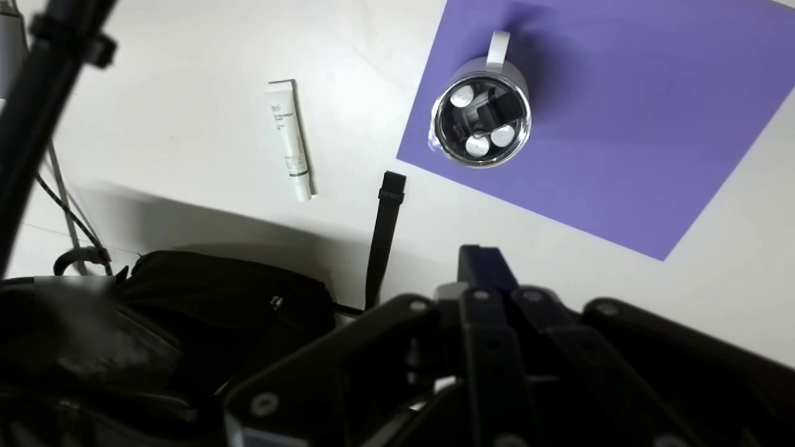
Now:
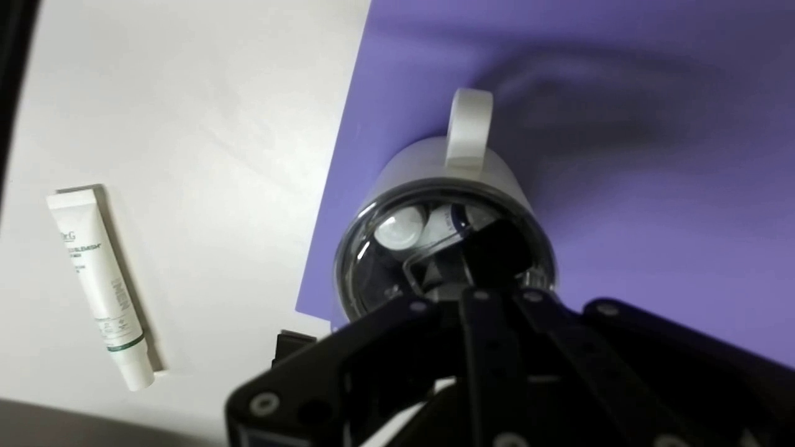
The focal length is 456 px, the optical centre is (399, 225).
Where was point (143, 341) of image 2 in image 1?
[307, 174]
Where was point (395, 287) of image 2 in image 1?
[458, 123]
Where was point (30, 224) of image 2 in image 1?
[251, 102]
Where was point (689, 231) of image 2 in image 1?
[624, 116]
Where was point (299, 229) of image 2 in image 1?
[402, 109]
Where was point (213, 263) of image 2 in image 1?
[351, 128]
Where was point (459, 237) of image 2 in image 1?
[489, 100]
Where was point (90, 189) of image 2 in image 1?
[289, 81]
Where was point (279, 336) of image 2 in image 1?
[385, 174]
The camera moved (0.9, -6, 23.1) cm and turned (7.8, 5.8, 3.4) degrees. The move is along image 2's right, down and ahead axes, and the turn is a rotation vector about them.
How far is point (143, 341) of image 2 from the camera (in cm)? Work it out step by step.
Match in image 1: (307, 174)
Lens distortion: small
Without the rotation = (307, 174) rotated by (-7.8, -5.8, -3.4) degrees = (257, 243)
Shift in x = 257 - 143 = 114 px
Pixels from centre = 257 - 399 = -142 px
Depth = (focal length * move right - pixels from centre * move ahead) / shift = (456 * 0.9 - (-142) * 23.1) / 114 = (410.4 - (-3280.2)) / 114 = 3690.6 / 114 = 32.4 cm
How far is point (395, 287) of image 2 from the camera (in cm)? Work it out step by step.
Match in image 1: (458, 123)
Lens distortion: small
Without the rotation = (458, 123) rotated by (-7.8, -5.8, -3.4) degrees = (407, 185)
Shift in y = 185 - 287 = -102 px
Pixels from centre = 185 - 225 = -40 px
Depth = (focal length * move down - pixels from centre * move ahead) / shift = (456 * (-6) - (-40) * 23.1) / (-102) = (-2736 - (-924)) / (-102) = -1812 / (-102) = 17.8 cm
